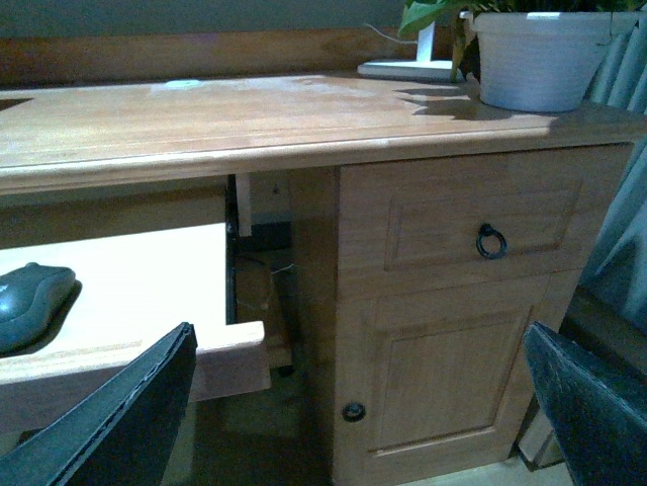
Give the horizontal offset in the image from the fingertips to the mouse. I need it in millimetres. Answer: 201 to the left
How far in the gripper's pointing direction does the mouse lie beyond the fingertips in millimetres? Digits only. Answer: 134
